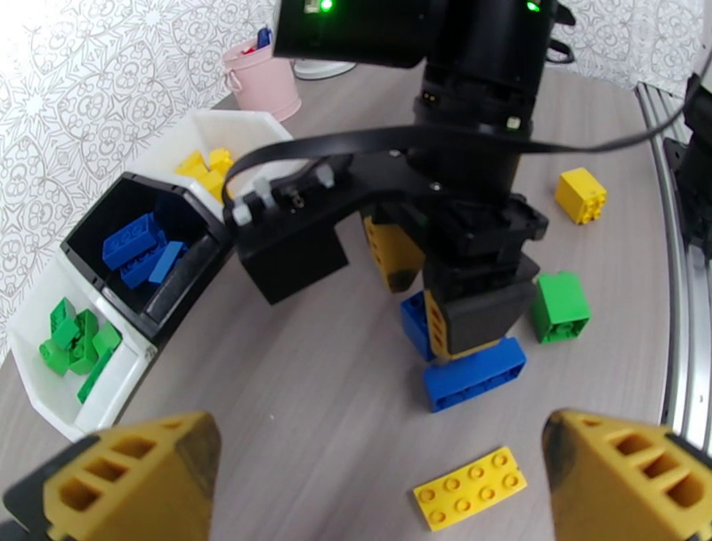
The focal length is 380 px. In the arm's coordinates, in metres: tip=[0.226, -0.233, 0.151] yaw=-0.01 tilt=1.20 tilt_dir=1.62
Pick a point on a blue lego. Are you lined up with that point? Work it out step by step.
Blue lego: pixel (461, 380)
Where the gripper would land if lowered straight down: (411, 486)
Gap right in the image ≈ 0.033 m
Gap up in the image ≈ 0.059 m
Image right, in the arm's axes = (cos(yaw), sin(yaw)) = (cos(-0.01), sin(-0.01)) = (1.000, -0.010)
Image up, in the arm's axes = (-sin(yaw), cos(yaw)) = (0.010, 1.000)
Move = gap right · image right + gap up · image up = 0.033 · (1.000, -0.010) + 0.059 · (0.010, 1.000) = (0.034, 0.059) m
New position = tip + move = (0.226, -0.233) + (0.034, 0.059) = (0.260, -0.174) m
Distance to move = √(0.034² + 0.059²) = 0.068 m
Lined up (within 0.02 m)? 0.068 ≥ 0.02, so no
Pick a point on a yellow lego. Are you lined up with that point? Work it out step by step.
Yellow lego: pixel (463, 493)
Where the gripper would land if lowered straight down: (411, 486)
Gap right in the image ≈ 0.031 m
Gap up in the image ≈ -0.009 m
Image right, in the arm's axes = (cos(yaw), sin(yaw)) = (cos(-0.01), sin(-0.01)) = (1.000, -0.010)
Image up, in the arm's axes = (-sin(yaw), cos(yaw)) = (0.010, 1.000)
Move = gap right · image right + gap up · image up = 0.031 · (1.000, -0.010) + (-0.009) · (0.010, 1.000) = (0.031, -0.009) m
New position = tip + move = (0.226, -0.233) + (0.031, -0.009) = (0.257, -0.242) m
Distance to move = √(0.031² + (-0.009)²) = 0.032 m
Lined up (within 0.02 m)? 0.032 ≥ 0.02, so no
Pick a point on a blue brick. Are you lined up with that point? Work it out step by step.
Blue brick: pixel (137, 238)
Where the gripper would land if lowered straight down: (411, 486)
Gap right in the image ≈ -0.250 m
Gap up in the image ≈ 0.197 m
Image right, in the arm's axes = (cos(yaw), sin(yaw)) = (cos(-0.01), sin(-0.01)) = (1.000, -0.010)
Image up, in the arm's axes = (-sin(yaw), cos(yaw)) = (0.010, 1.000)
Move = gap right · image right + gap up · image up = -0.250 · (1.000, -0.010) + 0.197 · (0.010, 1.000) = (-0.248, 0.200) m
New position = tip + move = (0.226, -0.233) + (-0.248, 0.200) = (-0.022, -0.033) m
Distance to move = √((-0.248)² + 0.200²) = 0.319 m
Lined up (within 0.02 m)? 0.319 ≥ 0.02, so no
